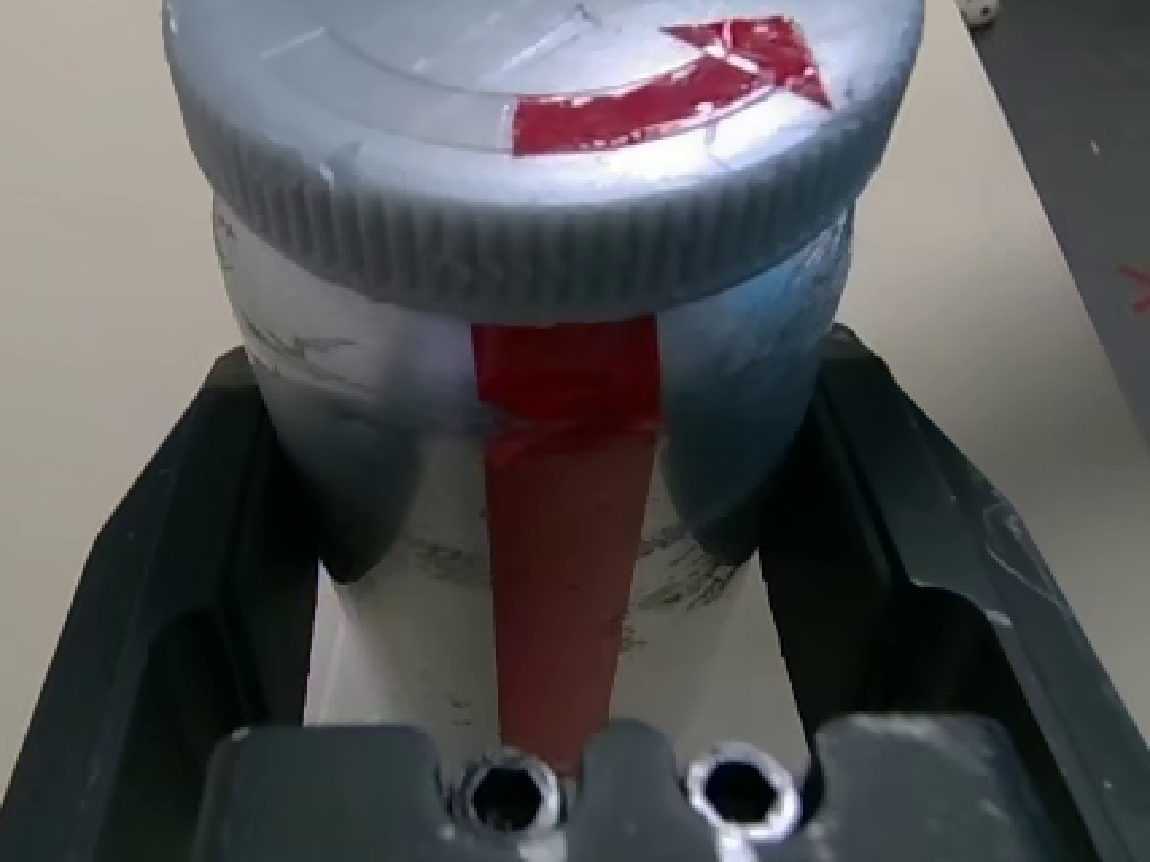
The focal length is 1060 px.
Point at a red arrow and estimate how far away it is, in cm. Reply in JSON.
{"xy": [752, 57], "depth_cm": 6.6}
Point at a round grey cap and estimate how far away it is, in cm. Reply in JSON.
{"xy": [553, 52], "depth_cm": 6.7}
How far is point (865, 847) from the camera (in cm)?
5.8
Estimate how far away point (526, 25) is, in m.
0.069
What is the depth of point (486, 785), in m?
0.062
